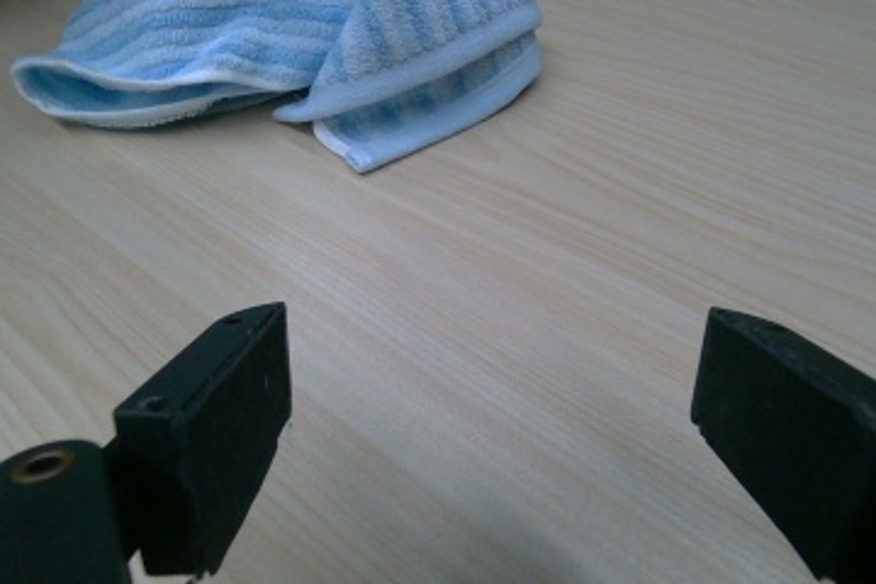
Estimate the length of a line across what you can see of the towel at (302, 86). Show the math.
True span ≈ 21.9 cm
Opposite edges: (18, 86), (526, 86)
Span in the image = 526 - 18 = 508 px
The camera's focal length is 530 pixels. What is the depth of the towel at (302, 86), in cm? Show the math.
Depth = focal length * true span / span in the image = 530 * 21.9 / 508 = 22.8 cm
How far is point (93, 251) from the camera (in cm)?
18.7
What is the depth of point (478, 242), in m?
0.196
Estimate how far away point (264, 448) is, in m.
0.089
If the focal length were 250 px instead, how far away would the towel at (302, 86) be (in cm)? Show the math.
Depth = focal length * true span / span in the image = 250 * 21.9 / 508 = 10.8 cm
